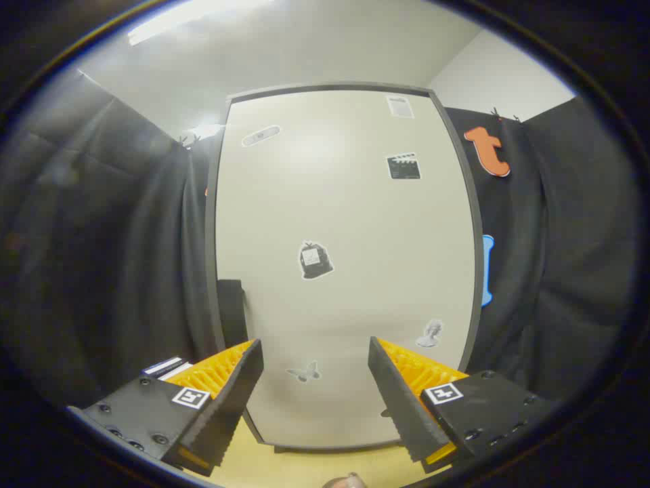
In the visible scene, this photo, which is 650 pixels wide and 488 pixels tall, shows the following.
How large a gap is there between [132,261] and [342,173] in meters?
0.785

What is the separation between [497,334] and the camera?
65.6cm

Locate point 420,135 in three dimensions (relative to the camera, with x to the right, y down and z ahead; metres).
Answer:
(0.137, -0.178, 0.260)

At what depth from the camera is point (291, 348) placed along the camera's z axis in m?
0.258

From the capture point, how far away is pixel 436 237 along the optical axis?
25.1 cm

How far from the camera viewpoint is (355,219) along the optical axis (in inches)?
10.22

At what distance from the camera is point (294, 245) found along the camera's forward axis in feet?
0.863

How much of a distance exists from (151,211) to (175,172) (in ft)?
0.844

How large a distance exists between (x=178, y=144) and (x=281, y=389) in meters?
1.160

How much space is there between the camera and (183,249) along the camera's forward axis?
2.628 feet

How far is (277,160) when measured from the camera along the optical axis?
0.891 ft

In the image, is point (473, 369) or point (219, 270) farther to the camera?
point (473, 369)

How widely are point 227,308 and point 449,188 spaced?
32.9 cm

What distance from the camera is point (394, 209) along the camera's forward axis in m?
0.257

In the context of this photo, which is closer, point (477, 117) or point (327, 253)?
point (327, 253)

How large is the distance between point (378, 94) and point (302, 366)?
0.479 meters

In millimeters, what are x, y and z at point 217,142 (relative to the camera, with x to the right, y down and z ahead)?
(-165, -182, 281)

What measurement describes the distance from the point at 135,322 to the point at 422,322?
2.858ft

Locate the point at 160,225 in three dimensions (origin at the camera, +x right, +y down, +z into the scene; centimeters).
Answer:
(-65.6, -9.4, 70.8)

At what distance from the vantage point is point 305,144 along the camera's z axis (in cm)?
27.0
